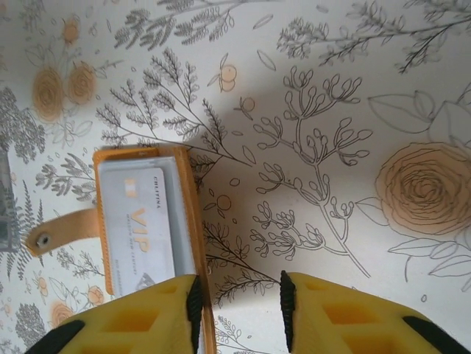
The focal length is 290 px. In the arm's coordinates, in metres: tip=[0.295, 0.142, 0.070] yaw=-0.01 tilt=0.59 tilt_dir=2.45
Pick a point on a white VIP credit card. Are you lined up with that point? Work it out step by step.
White VIP credit card: at (133, 195)
Where the gripper would land: (293, 237)
Error right in the picture ≈ -0.093 m
Error up in the picture ≈ 0.019 m
Picture right, in the arm's axes = (cos(yaw), sin(yaw)) = (cos(-0.01), sin(-0.01)) = (1.000, -0.010)
Picture up, in the arm's axes = (-sin(yaw), cos(yaw)) = (0.010, 1.000)
Move = error right * picture right + error up * picture up = -0.093 * (1.000, -0.010) + 0.019 * (0.010, 1.000) = (-0.093, 0.020) m
Target = tip + move = (0.295, 0.142) + (-0.093, 0.020) = (0.202, 0.162) m
Length of the move = sqrt((-0.093)^2 + 0.020^2) = 0.095 m
Lined up (within 0.02 m)? 0.095 >= 0.02, so no
